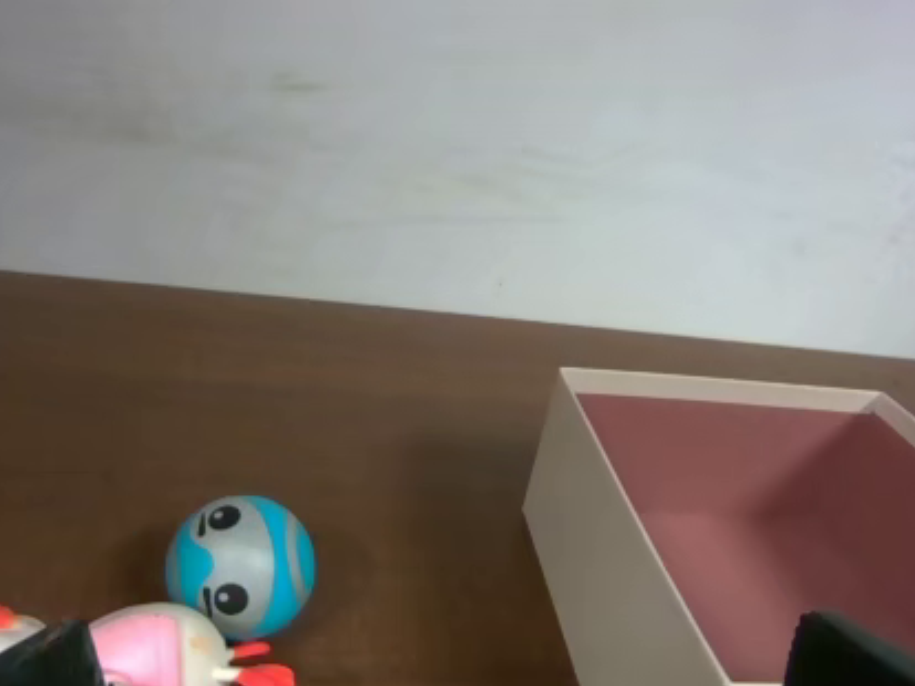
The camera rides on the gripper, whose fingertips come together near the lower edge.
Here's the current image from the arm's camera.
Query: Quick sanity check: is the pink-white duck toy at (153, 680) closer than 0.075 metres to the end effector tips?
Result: No.
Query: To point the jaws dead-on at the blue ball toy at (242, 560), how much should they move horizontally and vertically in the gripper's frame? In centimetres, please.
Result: 7.9 centimetres left / 10.1 centimetres down.
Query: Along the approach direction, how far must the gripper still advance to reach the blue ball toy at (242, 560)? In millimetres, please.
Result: 145 millimetres.
